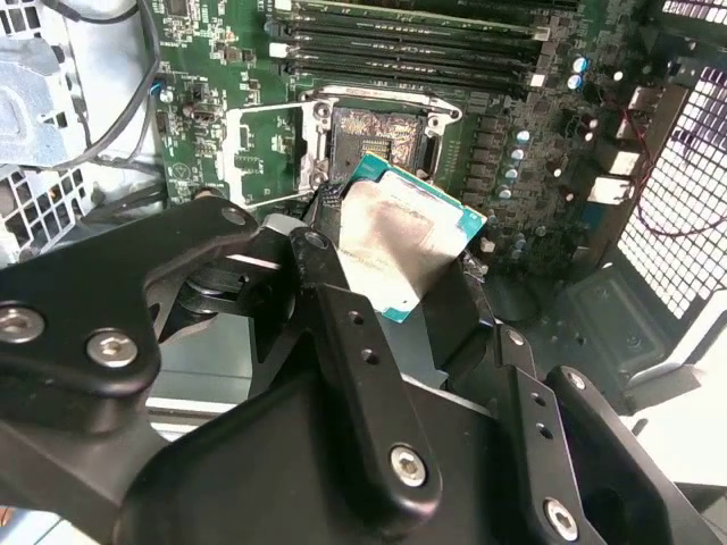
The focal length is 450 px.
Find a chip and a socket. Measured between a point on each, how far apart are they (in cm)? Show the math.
Chip: pixel (399, 244), depth: about 14.5 cm
Socket: pixel (375, 136), depth: about 28.9 cm
Gap in the image plane: about 7.8 cm
Depth gap = 28.9 - 14.5 = 14.4 cm
Straight-line distance = sqrt(gap in the image plane^2 + depth gap^2) = sqrt(7.8^2 + 14.4^2) = 16.4 cm
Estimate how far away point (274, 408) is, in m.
0.069
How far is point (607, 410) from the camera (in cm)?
10.3
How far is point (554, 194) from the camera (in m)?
0.315
